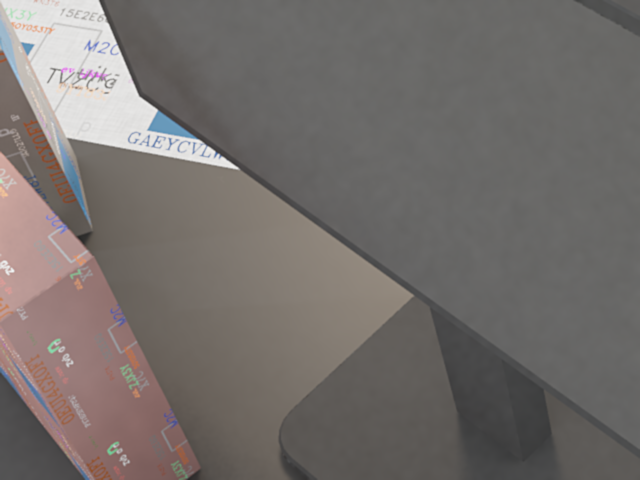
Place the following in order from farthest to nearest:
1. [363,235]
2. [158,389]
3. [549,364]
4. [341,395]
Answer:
[341,395] → [158,389] → [363,235] → [549,364]

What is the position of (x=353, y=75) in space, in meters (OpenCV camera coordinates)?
(0.016, -0.077, 0.822)

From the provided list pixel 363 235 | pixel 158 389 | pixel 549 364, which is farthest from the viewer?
pixel 158 389

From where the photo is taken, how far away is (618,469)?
1.029m

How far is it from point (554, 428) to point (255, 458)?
0.186 meters

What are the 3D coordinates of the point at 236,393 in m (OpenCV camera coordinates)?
(-0.053, 0.098, 1.126)

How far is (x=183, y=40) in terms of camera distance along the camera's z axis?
0.964 m

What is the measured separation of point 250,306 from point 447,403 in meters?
0.161

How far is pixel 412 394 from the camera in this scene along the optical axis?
42.82 inches

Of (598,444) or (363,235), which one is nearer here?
(363,235)

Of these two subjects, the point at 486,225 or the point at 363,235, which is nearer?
the point at 486,225

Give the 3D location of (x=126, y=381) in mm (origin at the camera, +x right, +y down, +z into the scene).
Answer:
(-110, 80, 1001)

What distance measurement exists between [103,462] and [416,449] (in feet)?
0.616

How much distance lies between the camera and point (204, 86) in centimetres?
98.9

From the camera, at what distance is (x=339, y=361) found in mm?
1125

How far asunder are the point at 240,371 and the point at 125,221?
0.161m

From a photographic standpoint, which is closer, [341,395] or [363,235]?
[363,235]

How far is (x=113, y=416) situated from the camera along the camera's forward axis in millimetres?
1013

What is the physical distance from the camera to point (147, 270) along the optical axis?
47.30 inches

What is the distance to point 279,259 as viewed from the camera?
1184 millimetres

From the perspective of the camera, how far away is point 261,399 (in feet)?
3.674

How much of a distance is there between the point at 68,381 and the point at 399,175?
23.5 cm

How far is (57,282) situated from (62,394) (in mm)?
85
